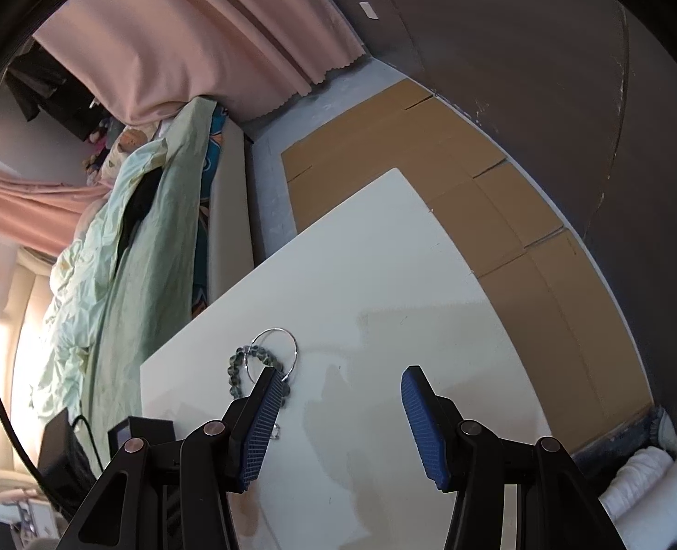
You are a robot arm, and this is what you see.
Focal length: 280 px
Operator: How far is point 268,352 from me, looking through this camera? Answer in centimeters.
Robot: 21.9cm
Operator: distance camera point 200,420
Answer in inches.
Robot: 9.3in
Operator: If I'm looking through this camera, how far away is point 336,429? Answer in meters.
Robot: 0.165m
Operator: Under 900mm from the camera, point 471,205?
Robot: yes
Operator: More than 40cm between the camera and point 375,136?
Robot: yes
